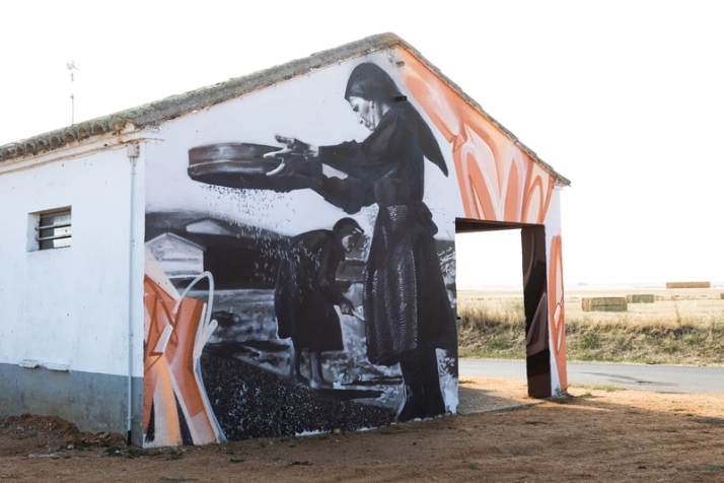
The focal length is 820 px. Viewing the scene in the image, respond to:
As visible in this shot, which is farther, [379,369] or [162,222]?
[379,369]

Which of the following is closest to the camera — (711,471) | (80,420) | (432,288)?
(711,471)

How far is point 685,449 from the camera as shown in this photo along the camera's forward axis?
32.8ft

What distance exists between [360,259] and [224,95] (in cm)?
313

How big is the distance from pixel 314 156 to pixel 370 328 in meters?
2.63

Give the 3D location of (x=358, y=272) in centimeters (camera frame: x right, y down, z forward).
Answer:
(-5, 45, 1188)

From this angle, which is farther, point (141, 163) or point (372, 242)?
point (372, 242)

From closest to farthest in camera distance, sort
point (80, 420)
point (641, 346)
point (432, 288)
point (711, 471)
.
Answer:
point (711, 471) < point (80, 420) < point (432, 288) < point (641, 346)

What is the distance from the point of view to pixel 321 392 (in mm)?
11227

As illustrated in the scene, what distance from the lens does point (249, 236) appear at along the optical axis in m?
10.6

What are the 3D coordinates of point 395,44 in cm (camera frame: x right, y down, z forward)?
(54, -312, 1295)

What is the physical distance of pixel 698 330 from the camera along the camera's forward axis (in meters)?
25.2

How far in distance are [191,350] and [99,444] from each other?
1559 millimetres

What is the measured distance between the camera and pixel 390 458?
9.66 metres

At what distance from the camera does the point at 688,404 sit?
47.0 ft

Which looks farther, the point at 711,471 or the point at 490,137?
the point at 490,137

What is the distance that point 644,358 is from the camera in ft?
79.3

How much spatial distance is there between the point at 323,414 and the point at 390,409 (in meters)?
1.38

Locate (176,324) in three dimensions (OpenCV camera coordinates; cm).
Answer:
(-221, 99, 977)

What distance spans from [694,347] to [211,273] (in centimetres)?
1864

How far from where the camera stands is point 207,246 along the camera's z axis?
10148mm

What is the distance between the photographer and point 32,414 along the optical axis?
11328 millimetres

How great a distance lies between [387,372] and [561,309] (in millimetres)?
4906
